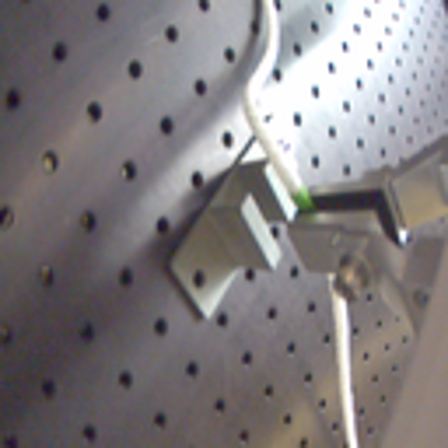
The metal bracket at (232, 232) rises 1.1 inches from the work surface.
